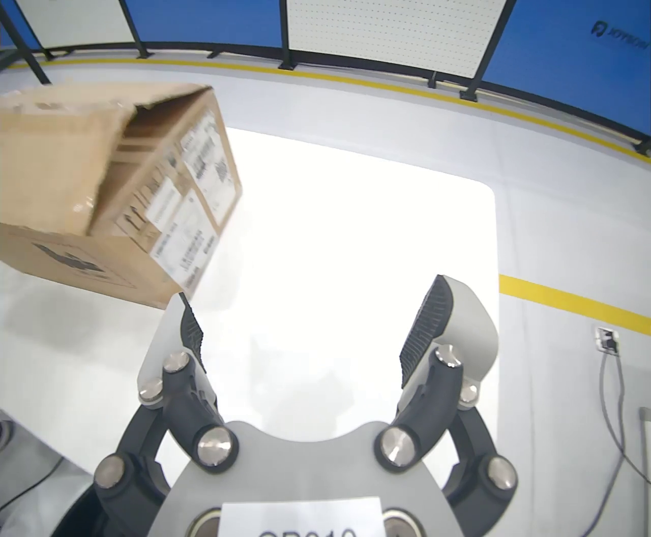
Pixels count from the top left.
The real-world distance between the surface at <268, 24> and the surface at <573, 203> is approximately 8.2 ft.
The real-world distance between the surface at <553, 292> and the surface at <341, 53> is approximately 7.3 ft.
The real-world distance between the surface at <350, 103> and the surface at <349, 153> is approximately 5.3 ft.
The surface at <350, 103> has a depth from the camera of 5.8 ft.
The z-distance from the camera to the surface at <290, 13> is 5.7 ft.
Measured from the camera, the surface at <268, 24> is 6.0 ft away.
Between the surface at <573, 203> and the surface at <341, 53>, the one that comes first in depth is the surface at <573, 203>.
